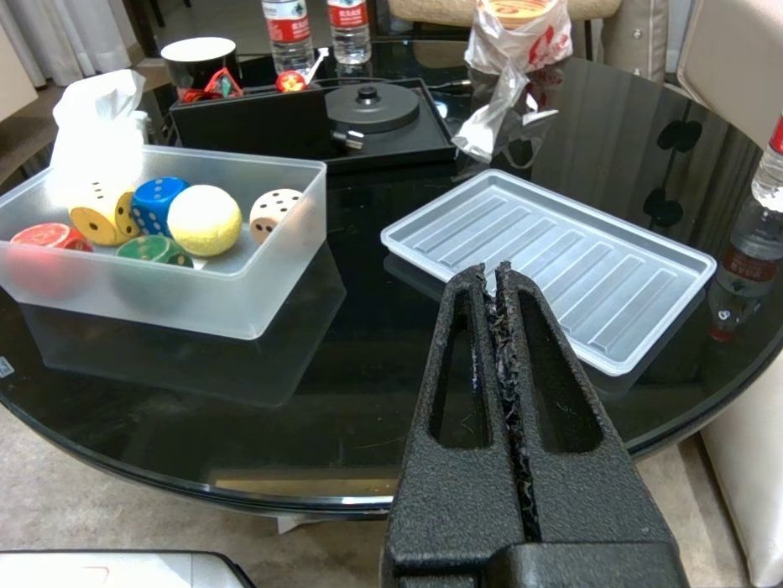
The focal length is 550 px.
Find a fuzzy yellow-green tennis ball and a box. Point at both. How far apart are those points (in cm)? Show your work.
Fuzzy yellow-green tennis ball: at (203, 212), depth ≈ 48.0 cm
Box: at (218, 299), depth ≈ 40.0 cm
Offset across the image ≈ 8.8 cm
Depth offset = 48.0 - 40.0 = 8.0 cm
Straight-line distance = sqrt(offset across the image^2 + depth offset^2) = sqrt(8.8^2 + 8.0^2) = 11.9 cm
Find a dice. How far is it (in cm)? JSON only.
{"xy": [154, 194], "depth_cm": 50.7}
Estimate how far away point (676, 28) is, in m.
1.567
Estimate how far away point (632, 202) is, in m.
0.596
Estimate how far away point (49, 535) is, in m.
0.738
